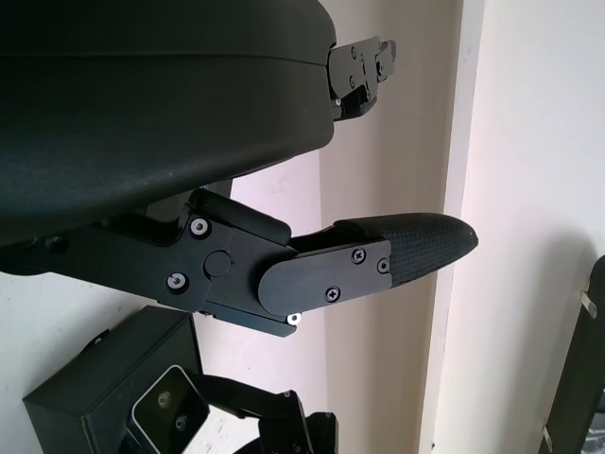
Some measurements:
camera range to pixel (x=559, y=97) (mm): 223
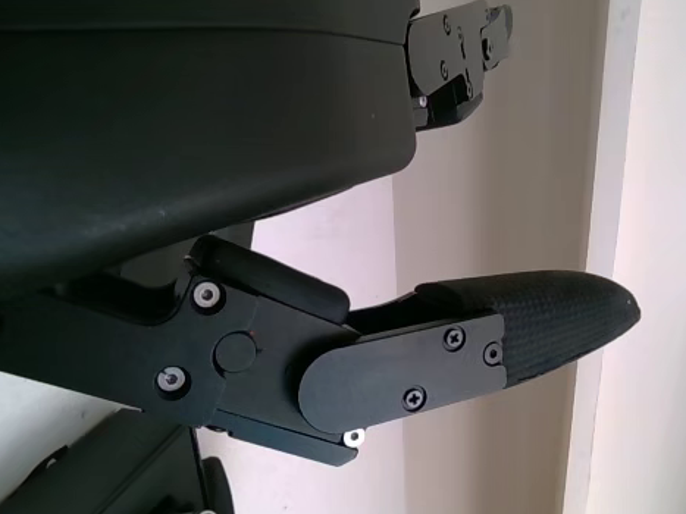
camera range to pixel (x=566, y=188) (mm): 257
